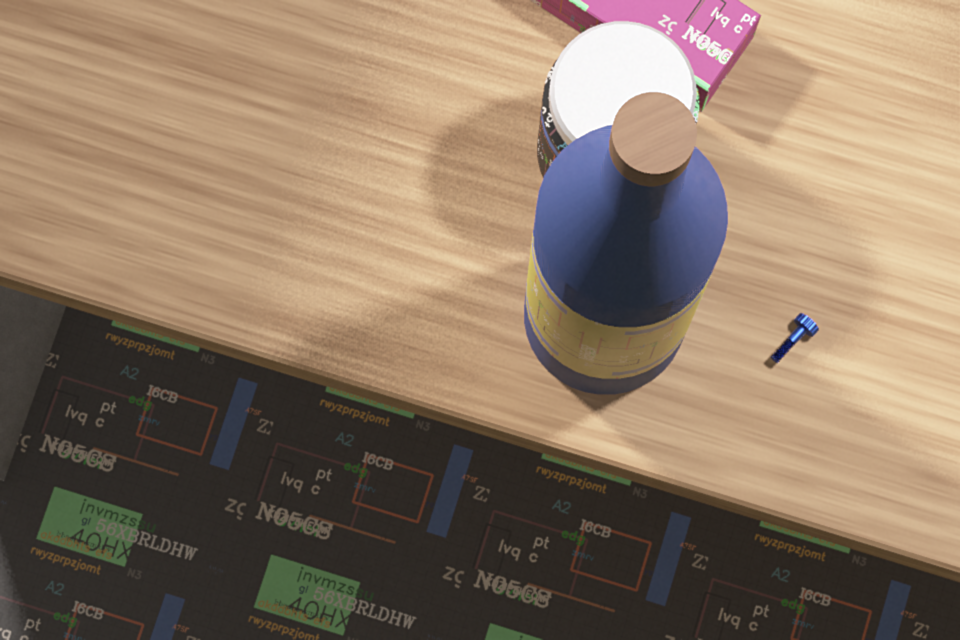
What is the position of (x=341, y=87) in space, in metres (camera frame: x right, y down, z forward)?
(-0.066, -0.110, 1.207)

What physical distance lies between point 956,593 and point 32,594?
0.75 meters

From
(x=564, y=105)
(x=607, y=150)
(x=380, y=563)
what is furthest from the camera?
(x=380, y=563)

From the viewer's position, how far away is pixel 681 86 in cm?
110.3

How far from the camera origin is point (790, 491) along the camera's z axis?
1169 millimetres

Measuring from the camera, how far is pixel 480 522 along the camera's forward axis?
207.3cm

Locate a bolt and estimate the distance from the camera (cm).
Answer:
[796,335], 117.5 cm

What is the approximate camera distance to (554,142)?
3.668 feet

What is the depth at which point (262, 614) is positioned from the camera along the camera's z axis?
2056 millimetres

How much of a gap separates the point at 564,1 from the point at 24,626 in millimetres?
1035

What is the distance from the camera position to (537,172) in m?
1.20

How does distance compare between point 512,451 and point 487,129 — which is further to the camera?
point 512,451

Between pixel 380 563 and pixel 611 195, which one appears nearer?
pixel 611 195

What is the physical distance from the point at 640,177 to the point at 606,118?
208 millimetres

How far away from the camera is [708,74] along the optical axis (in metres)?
1.17

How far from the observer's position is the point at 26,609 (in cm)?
205.5

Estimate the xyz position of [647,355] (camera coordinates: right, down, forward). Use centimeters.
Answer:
(7.2, 1.5, 109.9)

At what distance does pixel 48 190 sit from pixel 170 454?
90.5 centimetres
